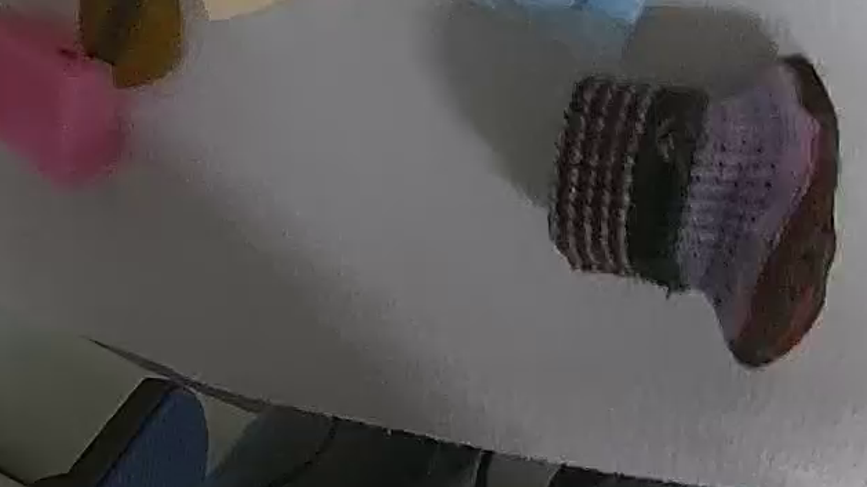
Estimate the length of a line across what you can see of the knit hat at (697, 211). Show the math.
Physical span ≈ 6.4 cm
Edge pixels: (550, 211), (831, 211)
Apparent span = 831 − 550 = 281 px
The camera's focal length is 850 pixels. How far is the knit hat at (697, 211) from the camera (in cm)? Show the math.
Distance from the camera = focal length × physical span / apparent span = 850 × 6.4 / 281 = 19.4 cm
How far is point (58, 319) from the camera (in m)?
0.308
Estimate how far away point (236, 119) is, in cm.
26.5
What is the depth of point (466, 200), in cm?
24.9
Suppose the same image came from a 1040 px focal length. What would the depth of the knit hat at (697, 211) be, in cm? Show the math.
Distance from the camera = focal length × physical span / apparent span = 1040 × 6.4 / 281 = 23.7 cm
